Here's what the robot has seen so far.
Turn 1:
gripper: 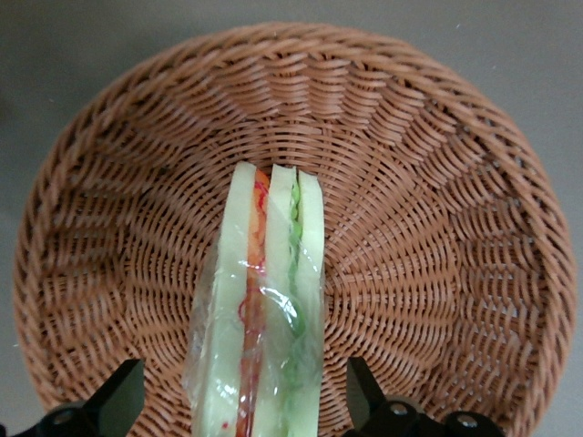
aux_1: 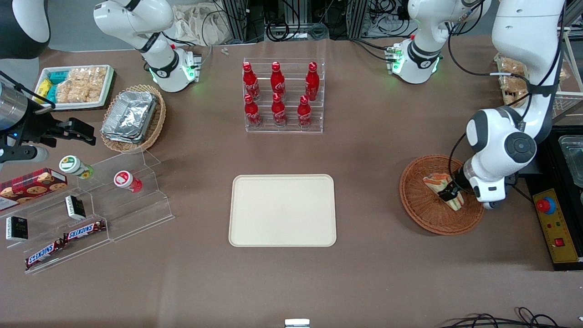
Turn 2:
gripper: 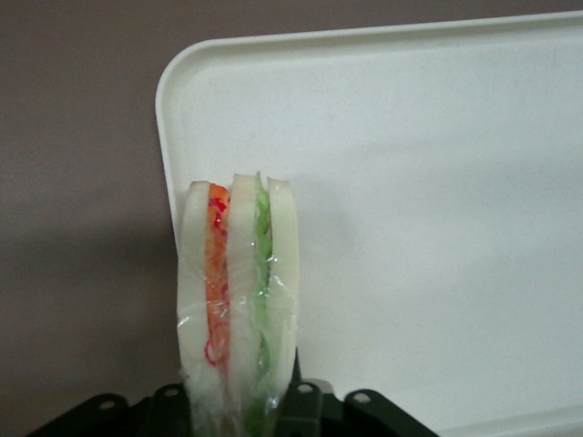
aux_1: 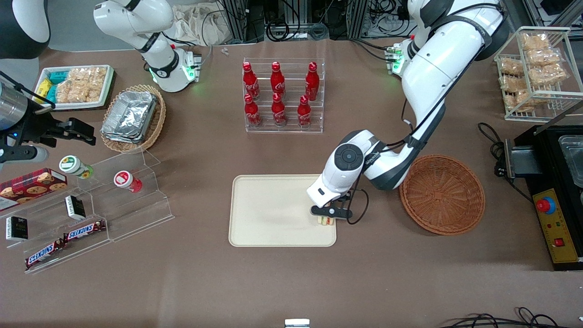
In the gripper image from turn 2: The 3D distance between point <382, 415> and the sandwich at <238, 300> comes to 58 mm.
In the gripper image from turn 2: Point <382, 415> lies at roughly 99 mm from the camera.
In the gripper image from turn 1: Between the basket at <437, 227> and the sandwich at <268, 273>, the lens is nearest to the sandwich.
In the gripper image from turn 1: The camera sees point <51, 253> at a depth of 188 mm.
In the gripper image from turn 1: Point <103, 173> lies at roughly 192 mm from the camera.
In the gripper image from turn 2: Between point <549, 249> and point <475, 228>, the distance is 55 mm.
